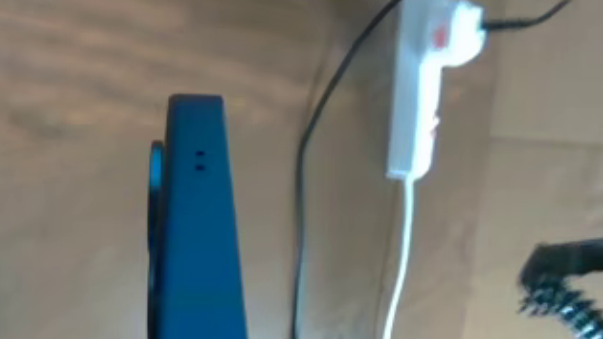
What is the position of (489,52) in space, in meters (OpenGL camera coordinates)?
(0.239, 0.151, -0.889)

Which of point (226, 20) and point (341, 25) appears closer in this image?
point (226, 20)

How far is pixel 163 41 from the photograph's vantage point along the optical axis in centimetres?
28.5

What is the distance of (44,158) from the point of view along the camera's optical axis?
22.7 centimetres

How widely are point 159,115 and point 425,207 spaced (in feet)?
1.556

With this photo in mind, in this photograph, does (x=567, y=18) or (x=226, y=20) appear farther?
(x=567, y=18)

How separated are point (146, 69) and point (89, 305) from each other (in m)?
0.108

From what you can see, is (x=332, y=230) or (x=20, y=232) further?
(x=332, y=230)

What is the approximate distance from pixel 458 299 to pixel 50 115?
808mm

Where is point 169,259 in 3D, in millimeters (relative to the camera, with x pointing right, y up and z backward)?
(-20, -13, -91)

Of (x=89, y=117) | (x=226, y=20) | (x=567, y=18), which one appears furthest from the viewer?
(x=567, y=18)

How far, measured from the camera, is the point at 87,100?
0.245 m

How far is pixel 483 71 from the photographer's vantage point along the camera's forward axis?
34.34 inches

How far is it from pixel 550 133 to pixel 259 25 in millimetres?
654

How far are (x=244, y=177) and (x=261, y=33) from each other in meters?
0.082

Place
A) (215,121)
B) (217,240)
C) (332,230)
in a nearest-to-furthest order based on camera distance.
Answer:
(217,240)
(215,121)
(332,230)

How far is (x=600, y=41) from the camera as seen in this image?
86.7 centimetres

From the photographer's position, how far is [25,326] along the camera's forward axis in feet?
0.739

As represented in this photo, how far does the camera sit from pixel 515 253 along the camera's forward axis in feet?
3.116

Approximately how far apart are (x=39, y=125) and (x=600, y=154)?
0.815 meters

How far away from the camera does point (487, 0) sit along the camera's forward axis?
839 millimetres

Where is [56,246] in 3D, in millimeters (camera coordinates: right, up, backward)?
(-98, -30, -237)

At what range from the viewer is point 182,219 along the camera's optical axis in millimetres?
98
